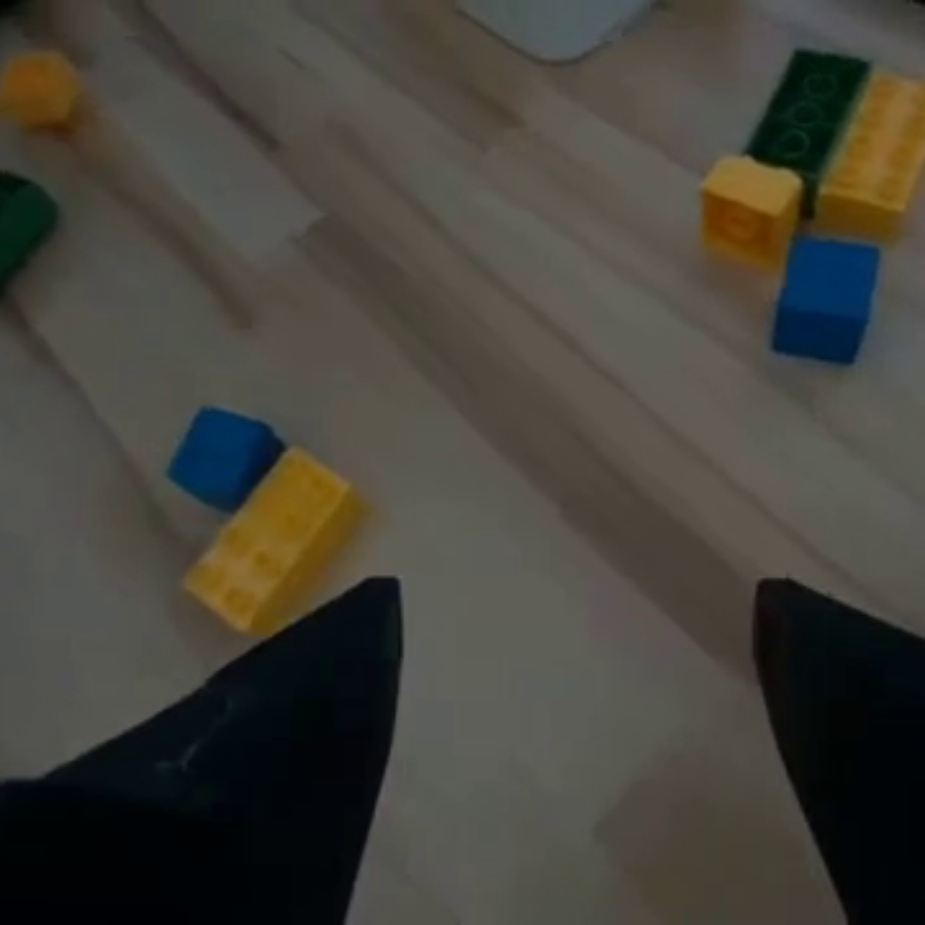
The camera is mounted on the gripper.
If the photo were a map with north at the top, would the small yellow block at (289, 528) be south of the yellow brick at (751, 191)? yes
Were the wrist camera rolled upside down about its lens axis, would the small yellow block at (289, 528) show up to the right or left of the yellow brick at (751, 191)? right
If the small yellow block at (289, 528) tows the yellow brick at (751, 191) behind it, which way is the pair heading in the image, left or right? left
Sweeping your gaze up the frame from its lower edge, which would you notice first, the blue cube at (820, 322) or the small yellow block at (289, 528)? the small yellow block
